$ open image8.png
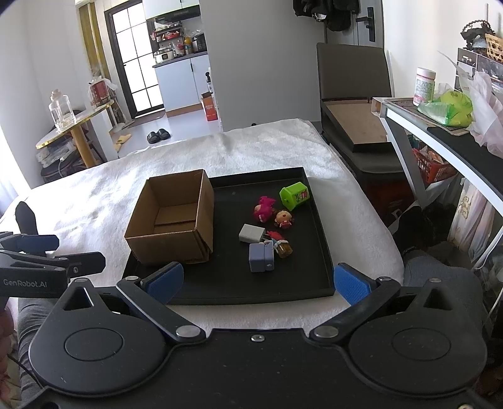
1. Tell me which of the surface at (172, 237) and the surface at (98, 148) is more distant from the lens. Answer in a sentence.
Of the surface at (172, 237) and the surface at (98, 148), the one farther from the camera is the surface at (98, 148).
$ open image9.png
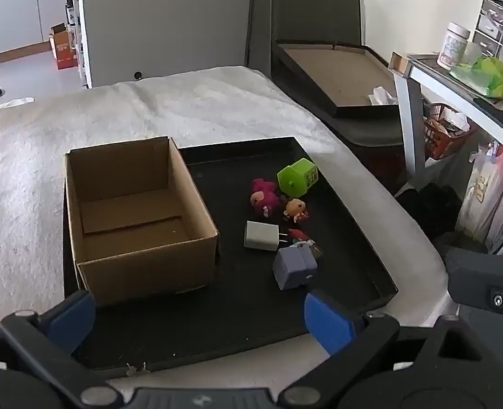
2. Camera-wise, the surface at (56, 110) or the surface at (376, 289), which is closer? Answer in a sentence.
Of the surface at (56, 110) and the surface at (376, 289), the shallower in depth is the surface at (376, 289).
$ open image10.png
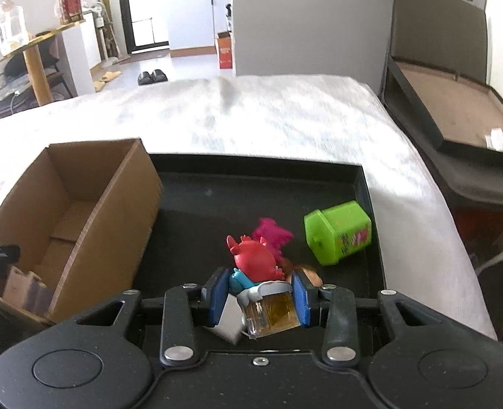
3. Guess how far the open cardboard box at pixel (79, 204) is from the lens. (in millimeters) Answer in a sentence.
The open cardboard box at pixel (79, 204) sits 313 millimeters from the camera.
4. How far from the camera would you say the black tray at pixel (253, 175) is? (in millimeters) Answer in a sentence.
From where the picture was taken, the black tray at pixel (253, 175) is about 344 millimeters away.
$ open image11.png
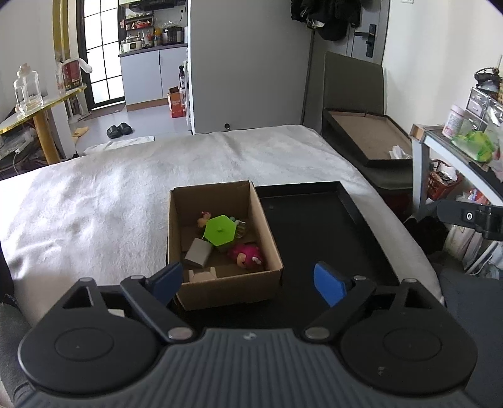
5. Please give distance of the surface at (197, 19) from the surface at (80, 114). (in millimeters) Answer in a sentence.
Measured in 3D, the distance from the surface at (197, 19) to the surface at (80, 114) is 2342 millimeters.
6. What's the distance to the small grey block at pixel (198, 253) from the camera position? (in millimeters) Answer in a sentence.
In this image, the depth of the small grey block at pixel (198, 253) is roughly 383 millimeters.
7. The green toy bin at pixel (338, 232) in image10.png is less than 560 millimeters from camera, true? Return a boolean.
true
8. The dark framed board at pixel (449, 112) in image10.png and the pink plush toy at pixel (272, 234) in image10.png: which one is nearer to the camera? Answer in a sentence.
Of the pink plush toy at pixel (272, 234) in image10.png and the dark framed board at pixel (449, 112) in image10.png, the one nearer the lens is the pink plush toy.
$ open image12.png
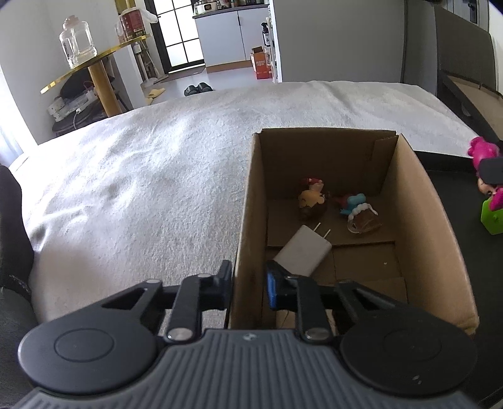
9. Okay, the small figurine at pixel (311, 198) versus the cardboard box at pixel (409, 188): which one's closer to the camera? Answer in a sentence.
Weighing the small figurine at pixel (311, 198) against the cardboard box at pixel (409, 188) for camera distance, the nearer is the cardboard box.
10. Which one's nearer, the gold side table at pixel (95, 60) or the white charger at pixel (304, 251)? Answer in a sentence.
Comparing the gold side table at pixel (95, 60) and the white charger at pixel (304, 251), the smaller distance from the camera belongs to the white charger.
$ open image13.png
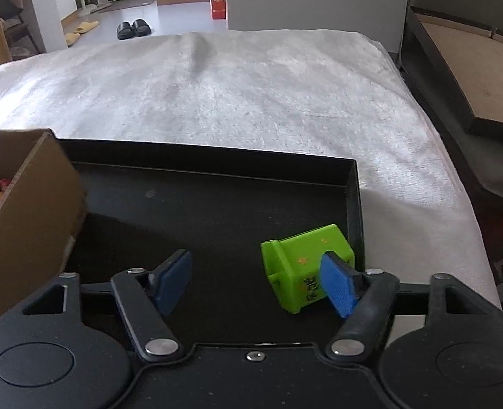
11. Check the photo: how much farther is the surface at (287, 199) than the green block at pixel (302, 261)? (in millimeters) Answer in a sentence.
The depth of the surface at (287, 199) exceeds that of the green block at pixel (302, 261) by 87 millimeters.
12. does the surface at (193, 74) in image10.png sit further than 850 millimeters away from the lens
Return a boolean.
true
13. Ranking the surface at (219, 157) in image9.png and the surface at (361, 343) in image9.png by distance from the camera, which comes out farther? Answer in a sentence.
Of the surface at (219, 157) in image9.png and the surface at (361, 343) in image9.png, the one sitting further away is the surface at (219, 157) in image9.png.
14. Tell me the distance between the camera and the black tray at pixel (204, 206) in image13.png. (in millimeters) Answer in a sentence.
From where the picture was taken, the black tray at pixel (204, 206) in image13.png is about 275 millimeters away.
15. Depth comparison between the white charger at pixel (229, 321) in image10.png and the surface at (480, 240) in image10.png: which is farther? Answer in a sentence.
Of the white charger at pixel (229, 321) in image10.png and the surface at (480, 240) in image10.png, the one farther from the camera is the surface at (480, 240) in image10.png.
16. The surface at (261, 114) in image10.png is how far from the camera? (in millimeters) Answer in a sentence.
The surface at (261, 114) in image10.png lies at roughly 489 millimeters from the camera.
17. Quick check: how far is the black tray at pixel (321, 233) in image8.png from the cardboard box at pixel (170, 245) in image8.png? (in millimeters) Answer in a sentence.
The real-world distance between the black tray at pixel (321, 233) in image8.png and the cardboard box at pixel (170, 245) in image8.png is approximately 281 millimeters.
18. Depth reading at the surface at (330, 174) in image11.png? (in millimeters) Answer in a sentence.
The distance between the lens and the surface at (330, 174) in image11.png is 630 millimeters.
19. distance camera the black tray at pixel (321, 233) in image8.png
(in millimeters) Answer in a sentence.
The black tray at pixel (321, 233) in image8.png sits 436 millimeters from the camera.
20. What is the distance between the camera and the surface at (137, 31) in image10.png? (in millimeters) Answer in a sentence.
Relative to the camera, the surface at (137, 31) in image10.png sits at a depth of 2574 millimeters.
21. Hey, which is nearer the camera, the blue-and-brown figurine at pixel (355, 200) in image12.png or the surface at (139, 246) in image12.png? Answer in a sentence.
In the comparison between the blue-and-brown figurine at pixel (355, 200) in image12.png and the surface at (139, 246) in image12.png, the closer to the camera is the blue-and-brown figurine at pixel (355, 200) in image12.png.
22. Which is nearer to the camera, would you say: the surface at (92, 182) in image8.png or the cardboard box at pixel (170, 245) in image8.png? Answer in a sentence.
The surface at (92, 182) in image8.png and the cardboard box at pixel (170, 245) in image8.png differ in depth, and the closer of them is the cardboard box at pixel (170, 245) in image8.png.
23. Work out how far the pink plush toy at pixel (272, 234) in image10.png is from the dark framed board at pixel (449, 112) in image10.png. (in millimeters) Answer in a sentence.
In the real scene, the pink plush toy at pixel (272, 234) in image10.png and the dark framed board at pixel (449, 112) in image10.png are separated by 553 millimeters, point to point.
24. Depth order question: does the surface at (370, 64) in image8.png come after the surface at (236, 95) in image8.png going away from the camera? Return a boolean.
false
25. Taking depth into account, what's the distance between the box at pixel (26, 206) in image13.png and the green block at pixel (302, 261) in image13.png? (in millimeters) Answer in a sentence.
The segment joining the box at pixel (26, 206) in image13.png and the green block at pixel (302, 261) in image13.png has a length of 188 millimeters.
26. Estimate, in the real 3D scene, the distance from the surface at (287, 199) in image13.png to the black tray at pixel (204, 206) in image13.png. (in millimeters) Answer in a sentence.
The estimated distance from the black tray at pixel (204, 206) in image13.png to the surface at (287, 199) in image13.png is 73 millimeters.
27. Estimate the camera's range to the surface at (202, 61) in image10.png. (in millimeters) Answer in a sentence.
The surface at (202, 61) in image10.png sits 2224 millimeters from the camera.
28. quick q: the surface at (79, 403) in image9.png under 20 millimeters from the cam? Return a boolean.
false
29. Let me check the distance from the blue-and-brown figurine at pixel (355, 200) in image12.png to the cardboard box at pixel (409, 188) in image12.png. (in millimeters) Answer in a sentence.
Between the blue-and-brown figurine at pixel (355, 200) in image12.png and the cardboard box at pixel (409, 188) in image12.png, the distance is 59 millimeters.
